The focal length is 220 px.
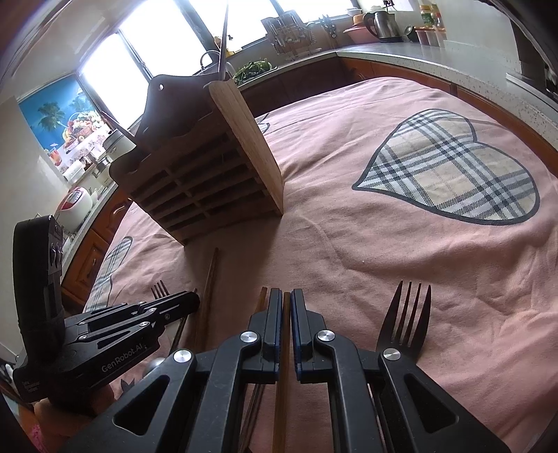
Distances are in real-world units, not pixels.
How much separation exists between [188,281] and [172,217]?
2.91 inches

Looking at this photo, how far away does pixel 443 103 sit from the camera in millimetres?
208

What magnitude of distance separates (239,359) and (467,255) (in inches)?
5.70

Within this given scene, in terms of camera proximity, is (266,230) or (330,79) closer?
(266,230)

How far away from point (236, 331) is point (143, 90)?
2.421m

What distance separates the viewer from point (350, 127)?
262 millimetres

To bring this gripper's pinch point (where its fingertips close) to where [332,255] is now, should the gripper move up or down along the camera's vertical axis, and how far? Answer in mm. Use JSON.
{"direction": "up", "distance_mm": 24}

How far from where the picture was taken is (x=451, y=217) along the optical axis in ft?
0.409

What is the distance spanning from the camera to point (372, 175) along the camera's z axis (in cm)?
19.0

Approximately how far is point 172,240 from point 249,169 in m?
0.172

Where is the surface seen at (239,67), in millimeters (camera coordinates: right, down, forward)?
(-338, -1313, 1231)

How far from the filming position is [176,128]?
0.185 m

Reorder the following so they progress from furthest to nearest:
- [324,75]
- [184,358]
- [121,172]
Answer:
[324,75] → [121,172] → [184,358]

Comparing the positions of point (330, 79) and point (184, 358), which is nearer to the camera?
point (184, 358)

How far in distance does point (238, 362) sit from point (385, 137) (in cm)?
26.6

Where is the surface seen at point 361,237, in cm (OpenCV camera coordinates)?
(5.9, -0.2, 15.5)

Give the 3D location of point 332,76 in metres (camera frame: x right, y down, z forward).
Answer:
(0.270, -0.904, 0.920)

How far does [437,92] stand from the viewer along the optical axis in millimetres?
234

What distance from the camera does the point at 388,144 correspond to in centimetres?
20.5

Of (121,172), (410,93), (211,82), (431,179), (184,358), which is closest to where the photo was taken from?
(184,358)

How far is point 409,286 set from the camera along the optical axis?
0.115 metres

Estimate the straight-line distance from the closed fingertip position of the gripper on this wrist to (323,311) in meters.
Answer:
0.027

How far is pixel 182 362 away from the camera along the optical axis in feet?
0.186

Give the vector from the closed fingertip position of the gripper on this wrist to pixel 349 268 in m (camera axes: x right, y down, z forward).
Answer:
(0.045, -0.016, 0.014)

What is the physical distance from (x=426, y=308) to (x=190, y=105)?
0.259m

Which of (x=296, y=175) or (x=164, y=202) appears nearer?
(x=164, y=202)

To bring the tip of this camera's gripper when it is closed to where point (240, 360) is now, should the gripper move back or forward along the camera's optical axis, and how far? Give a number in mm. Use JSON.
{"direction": "back", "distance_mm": 66}
